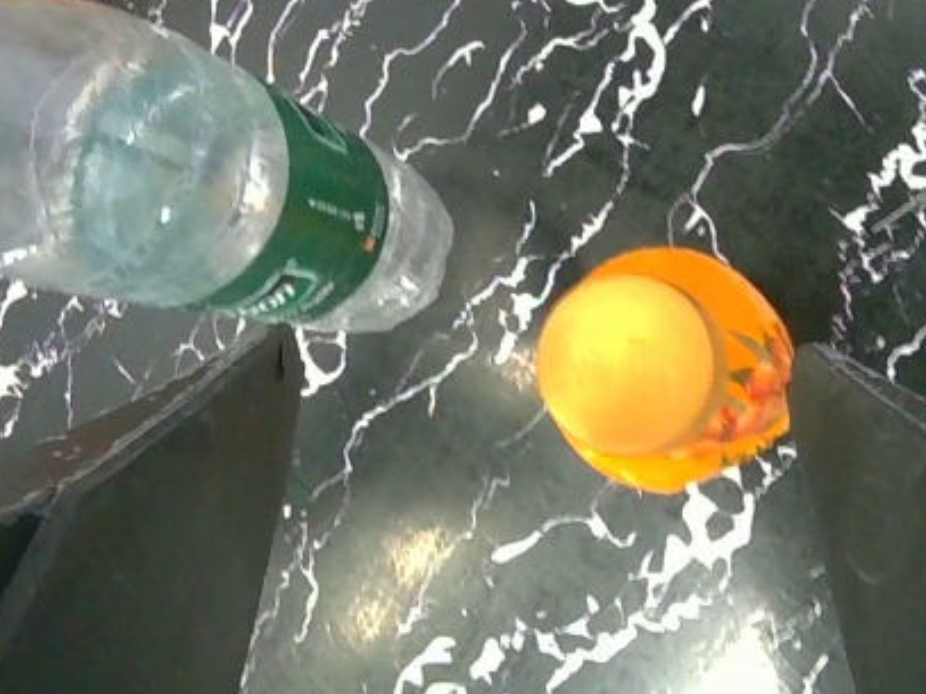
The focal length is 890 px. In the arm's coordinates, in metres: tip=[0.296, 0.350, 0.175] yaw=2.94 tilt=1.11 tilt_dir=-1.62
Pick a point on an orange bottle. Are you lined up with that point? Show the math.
Orange bottle: at (665, 358)
Going straight down, the gripper lands at: (596, 379)
Error right in the picture ≈ 0.014 m
Error up in the picture ≈ 0.004 m
Picture right, in the arm's axes = (cos(yaw), sin(yaw)) = (cos(2.94), sin(2.94)) = (-0.980, 0.200)
Picture up, in the arm's axes = (-sin(yaw), cos(yaw)) = (-0.200, -0.980)
Move = error right × picture right + error up × picture up = 0.014 × (-0.980, 0.200) + 0.004 × (-0.200, -0.980) = (-0.015, -0.001) m
Goal = tip + move = (0.296, 0.350) + (-0.015, -0.001) = (0.281, 0.349) m
Length of the move = √((-0.015)² + (-0.001)²) = 0.015 m
Lined up (within 0.02 m)? 0.015 < 0.02, so yes
